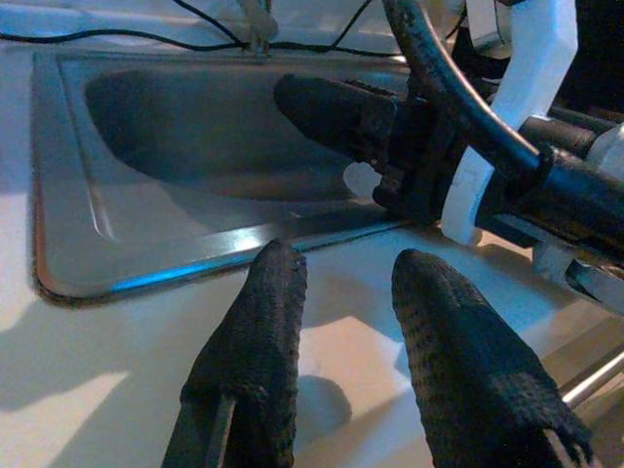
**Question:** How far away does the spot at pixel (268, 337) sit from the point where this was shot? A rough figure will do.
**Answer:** approximately 6 centimeters

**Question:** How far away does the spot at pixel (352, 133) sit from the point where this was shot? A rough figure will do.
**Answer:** approximately 16 centimeters

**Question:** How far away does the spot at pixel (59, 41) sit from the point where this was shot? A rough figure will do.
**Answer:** approximately 39 centimeters

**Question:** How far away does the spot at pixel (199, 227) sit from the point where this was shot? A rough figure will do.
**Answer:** approximately 15 centimeters

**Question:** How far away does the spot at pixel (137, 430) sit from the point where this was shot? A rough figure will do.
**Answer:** approximately 9 centimeters

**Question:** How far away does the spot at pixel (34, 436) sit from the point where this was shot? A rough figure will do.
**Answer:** approximately 9 centimeters

